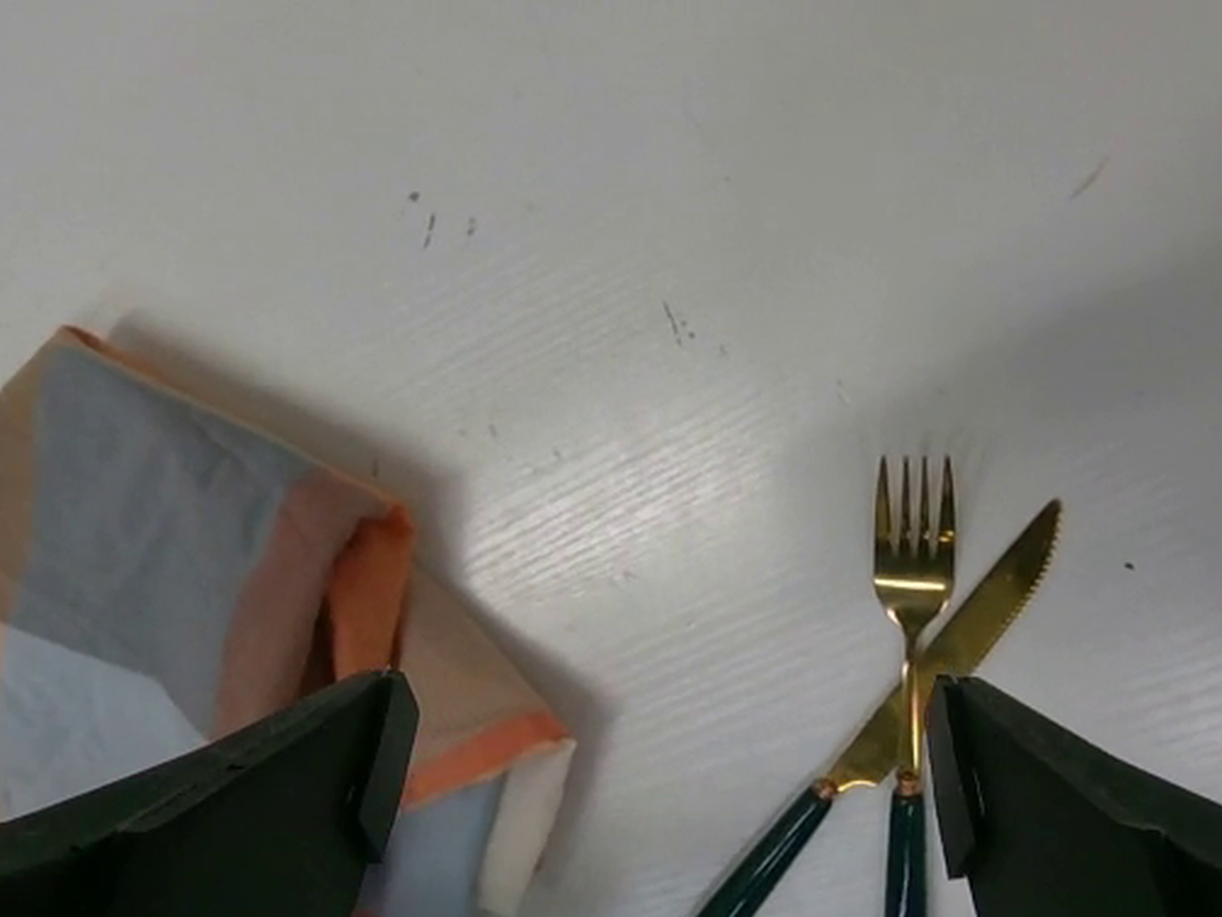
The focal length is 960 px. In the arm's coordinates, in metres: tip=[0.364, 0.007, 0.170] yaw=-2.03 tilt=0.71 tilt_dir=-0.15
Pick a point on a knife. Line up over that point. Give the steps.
Knife: pixel (1002, 593)
Spot straight below the gripper: (817, 537)
Gap right in the picture ≈ 0.056 m
Gap up in the picture ≈ -0.015 m
Picture right, in the arm's axes = (cos(yaw), sin(yaw)) = (cos(-2.03), sin(-2.03)) = (-0.443, -0.896)
Picture up, in the arm's axes = (-sin(yaw), cos(yaw)) = (0.896, -0.443)
Move = gap right × picture right + gap up × picture up = 0.056 × (-0.443, -0.896) + (-0.015) × (0.896, -0.443) = (-0.038, -0.044) m
Goal = tip + move = (0.364, 0.007) + (-0.038, -0.044) = (0.326, -0.037) m
Distance to move = √((-0.038)² + (-0.044)²) = 0.058 m
Lined up to begin with (within 0.02 m)? 0.058 ≥ 0.02, so no
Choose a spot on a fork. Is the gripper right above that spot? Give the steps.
Fork: pixel (915, 554)
Spot straight below the gripper: (817, 537)
Gap right in the picture ≈ 0.030 m
Gap up in the picture ≈ -0.003 m
Picture right, in the arm's axes = (cos(yaw), sin(yaw)) = (cos(-2.03), sin(-2.03)) = (-0.443, -0.896)
Picture up, in the arm's axes = (-sin(yaw), cos(yaw)) = (0.896, -0.443)
Move = gap right × picture right + gap up × picture up = 0.030 × (-0.443, -0.896) + (-0.003) × (0.896, -0.443) = (-0.016, -0.026) m
Goal = tip + move = (0.364, 0.007) + (-0.016, -0.026) = (0.348, -0.019) m
Distance to move = √((-0.016)² + (-0.026)²) = 0.031 m
Lined up (within 0.02 m)? 0.031 ≥ 0.02, so no
